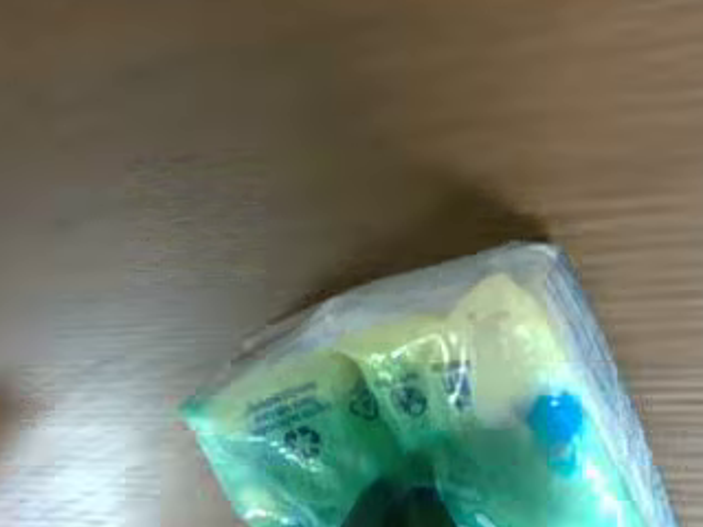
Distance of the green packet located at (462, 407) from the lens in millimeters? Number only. 86
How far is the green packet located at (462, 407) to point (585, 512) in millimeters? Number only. 20
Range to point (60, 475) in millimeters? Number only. 141
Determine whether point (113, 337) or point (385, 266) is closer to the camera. point (385, 266)
